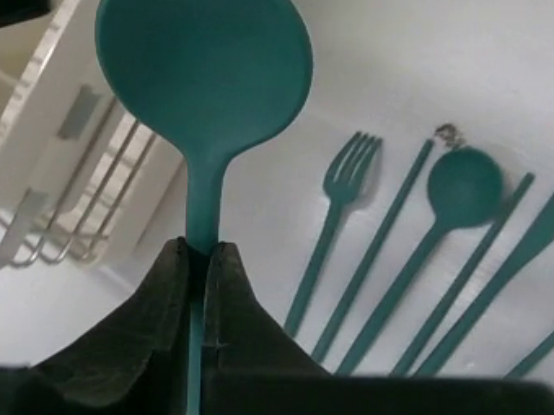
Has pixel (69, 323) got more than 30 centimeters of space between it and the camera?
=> Yes
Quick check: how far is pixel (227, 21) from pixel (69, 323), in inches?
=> About 16.0 inches
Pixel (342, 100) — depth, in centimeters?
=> About 41.3 centimeters
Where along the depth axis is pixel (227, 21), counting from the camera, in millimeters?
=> About 115 millimeters
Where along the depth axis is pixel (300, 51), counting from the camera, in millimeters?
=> About 118 millimeters
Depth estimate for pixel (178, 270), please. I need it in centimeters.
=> About 11.8 centimeters
